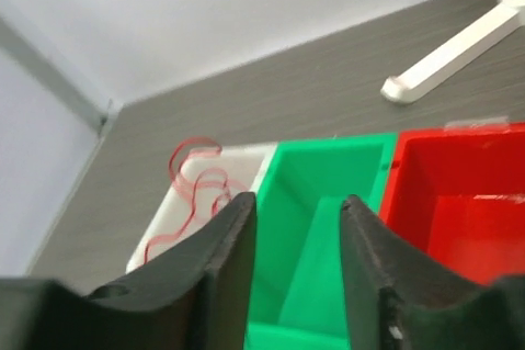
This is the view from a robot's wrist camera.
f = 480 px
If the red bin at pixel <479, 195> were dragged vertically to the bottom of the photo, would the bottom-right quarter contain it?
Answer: yes
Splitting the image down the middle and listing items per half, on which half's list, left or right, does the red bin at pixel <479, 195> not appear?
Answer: left
